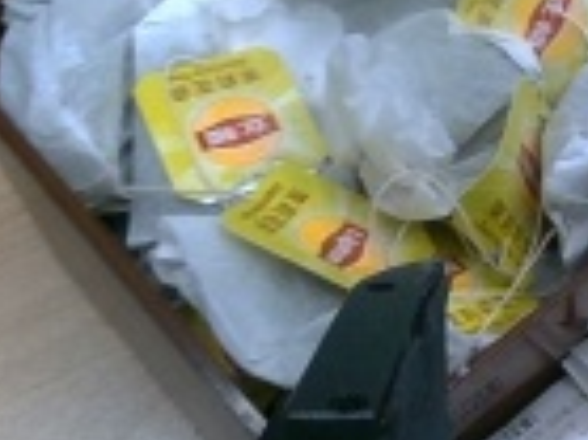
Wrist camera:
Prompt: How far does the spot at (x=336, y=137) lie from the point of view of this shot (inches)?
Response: Approximately 6 inches.

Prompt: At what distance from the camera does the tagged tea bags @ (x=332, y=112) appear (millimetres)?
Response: 160 millimetres from the camera.

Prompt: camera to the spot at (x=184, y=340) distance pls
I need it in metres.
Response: Looks like 0.13 metres.

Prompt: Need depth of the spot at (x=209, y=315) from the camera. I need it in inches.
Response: Close to 6 inches.

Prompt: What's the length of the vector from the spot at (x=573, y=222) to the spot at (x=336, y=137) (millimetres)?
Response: Around 43 millimetres, point to point.

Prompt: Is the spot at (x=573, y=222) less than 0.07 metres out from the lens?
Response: no

